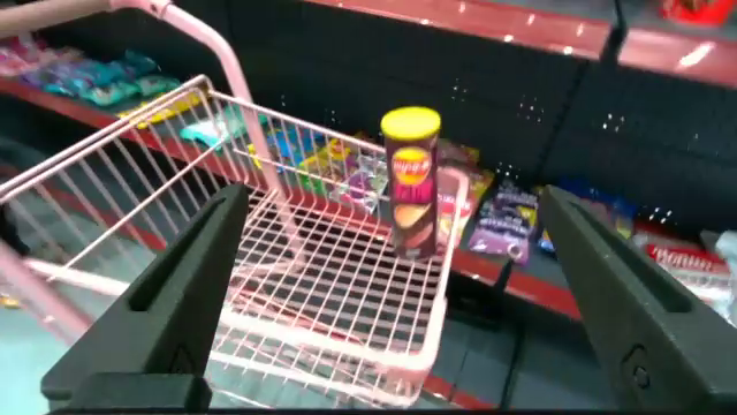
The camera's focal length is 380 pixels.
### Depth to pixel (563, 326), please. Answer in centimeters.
around 102.7 cm

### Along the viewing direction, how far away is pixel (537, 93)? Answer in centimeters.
around 77.2 cm

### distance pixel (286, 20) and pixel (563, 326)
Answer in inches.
around 42.6 in

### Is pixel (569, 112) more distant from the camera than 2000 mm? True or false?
false

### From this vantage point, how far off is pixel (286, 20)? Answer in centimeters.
around 90.9 cm

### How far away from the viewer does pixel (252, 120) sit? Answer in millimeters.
around 634 mm

